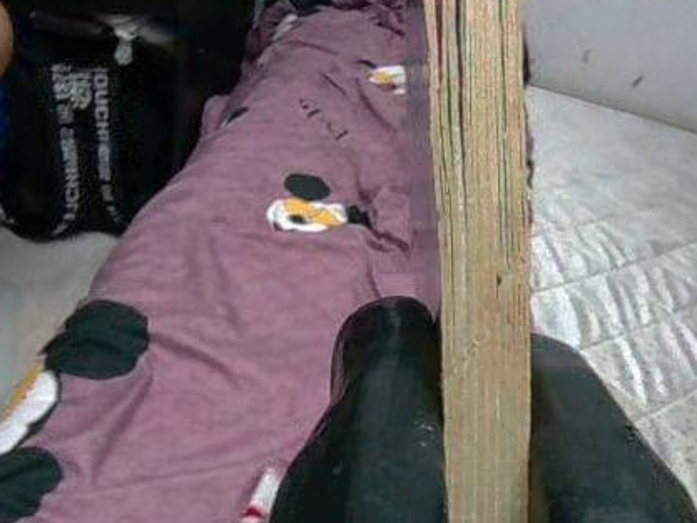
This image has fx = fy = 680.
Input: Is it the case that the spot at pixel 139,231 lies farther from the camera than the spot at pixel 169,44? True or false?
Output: False
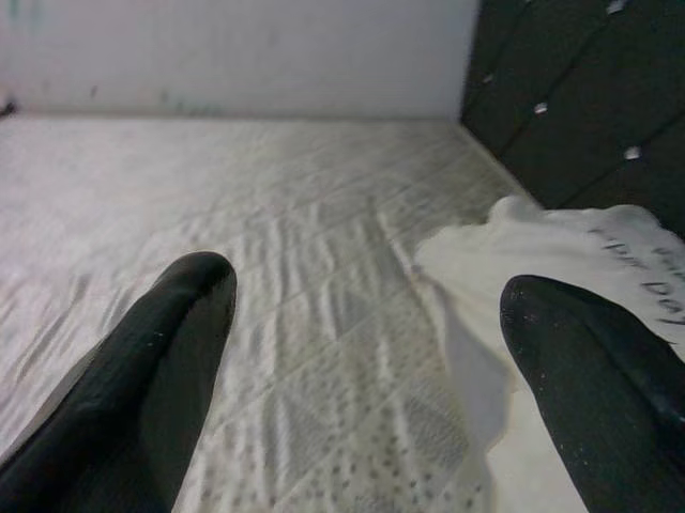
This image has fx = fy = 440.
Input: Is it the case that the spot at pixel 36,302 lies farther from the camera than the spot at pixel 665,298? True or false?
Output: True
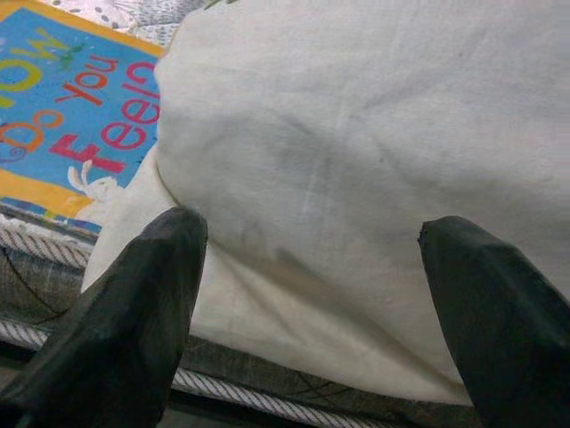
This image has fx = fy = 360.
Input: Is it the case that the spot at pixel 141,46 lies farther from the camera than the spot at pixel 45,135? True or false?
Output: True
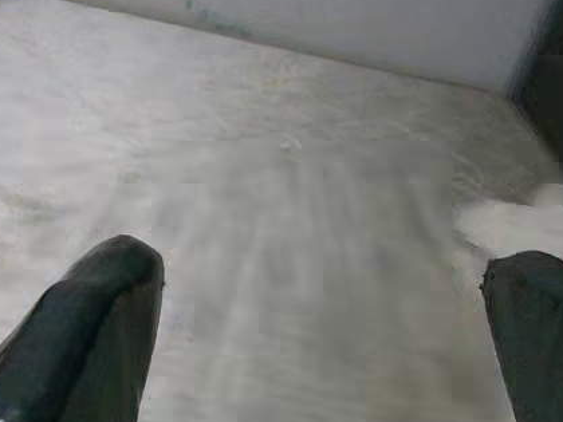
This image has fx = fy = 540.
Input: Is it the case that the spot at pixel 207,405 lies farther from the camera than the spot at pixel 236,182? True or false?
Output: False
